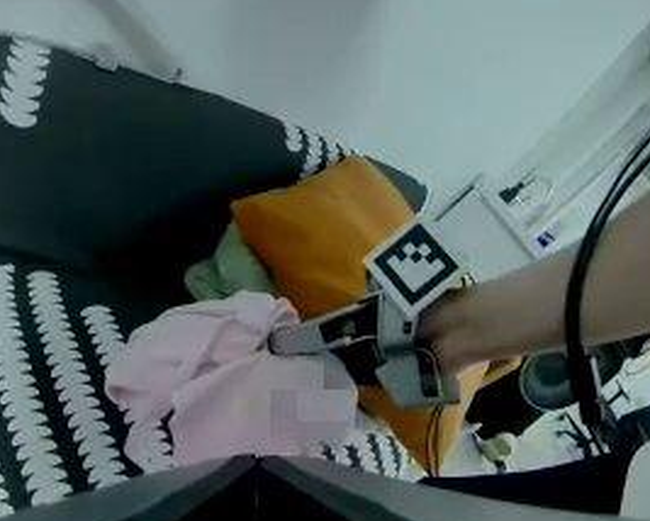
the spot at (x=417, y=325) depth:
30.2 centimetres
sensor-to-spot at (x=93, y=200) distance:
43.6 centimetres
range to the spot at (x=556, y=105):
146.4 centimetres
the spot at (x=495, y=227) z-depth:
155.0 centimetres
